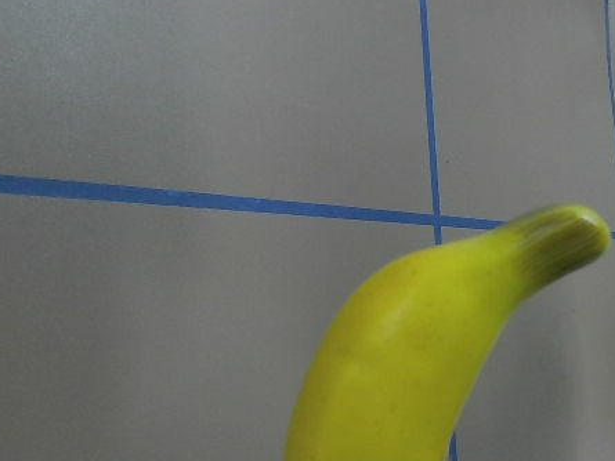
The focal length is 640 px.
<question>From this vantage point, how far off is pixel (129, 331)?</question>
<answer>It's roughly 37.5 cm from the lens.</answer>
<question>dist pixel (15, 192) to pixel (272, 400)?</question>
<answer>About 21.1 cm.</answer>
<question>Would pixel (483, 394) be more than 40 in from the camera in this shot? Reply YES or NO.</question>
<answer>NO</answer>
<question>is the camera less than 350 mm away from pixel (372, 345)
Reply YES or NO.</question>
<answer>YES</answer>
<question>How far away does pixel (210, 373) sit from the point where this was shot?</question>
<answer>About 40.6 cm.</answer>
